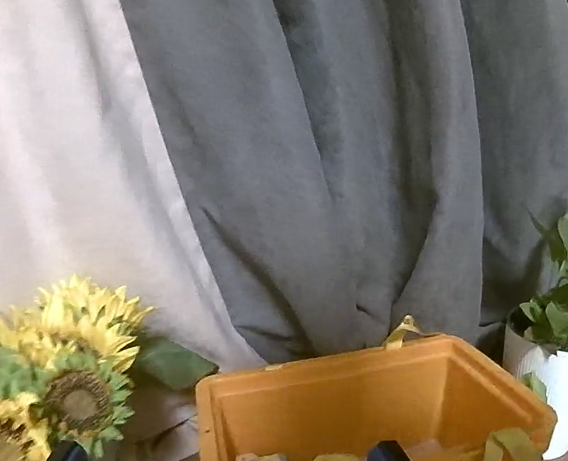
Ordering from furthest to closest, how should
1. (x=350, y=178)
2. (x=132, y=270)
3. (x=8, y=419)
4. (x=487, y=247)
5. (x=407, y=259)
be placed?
1. (x=487, y=247)
2. (x=407, y=259)
3. (x=350, y=178)
4. (x=132, y=270)
5. (x=8, y=419)

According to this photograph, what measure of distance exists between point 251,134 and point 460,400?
34.8 cm

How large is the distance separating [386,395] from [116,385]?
296 mm

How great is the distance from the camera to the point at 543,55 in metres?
0.423

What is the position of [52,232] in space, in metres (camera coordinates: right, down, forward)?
(-0.233, -0.007, 0.396)

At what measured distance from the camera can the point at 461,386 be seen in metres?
0.414

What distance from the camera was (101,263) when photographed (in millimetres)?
400

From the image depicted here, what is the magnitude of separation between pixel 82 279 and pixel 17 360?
6.81 inches

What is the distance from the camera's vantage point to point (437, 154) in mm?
432

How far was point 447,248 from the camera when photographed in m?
0.452

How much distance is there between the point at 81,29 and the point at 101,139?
0.119 metres

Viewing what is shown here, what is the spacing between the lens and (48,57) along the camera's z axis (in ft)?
1.125

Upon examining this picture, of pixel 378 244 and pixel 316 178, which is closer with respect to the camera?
pixel 316 178

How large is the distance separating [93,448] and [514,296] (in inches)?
22.28

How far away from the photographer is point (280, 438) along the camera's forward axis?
410 mm

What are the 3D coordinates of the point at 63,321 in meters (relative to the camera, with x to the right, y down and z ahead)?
(-0.175, 0.067, 0.307)

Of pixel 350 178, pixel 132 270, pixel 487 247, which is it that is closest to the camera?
pixel 132 270

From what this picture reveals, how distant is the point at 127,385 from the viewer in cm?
25.9

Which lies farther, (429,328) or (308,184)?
(429,328)

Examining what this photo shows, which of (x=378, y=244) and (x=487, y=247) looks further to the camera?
(x=487, y=247)

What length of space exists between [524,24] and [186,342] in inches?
21.75

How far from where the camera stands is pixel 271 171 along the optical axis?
42.0cm

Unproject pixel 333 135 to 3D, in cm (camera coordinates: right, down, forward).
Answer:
(5.1, -9.8, 43.7)
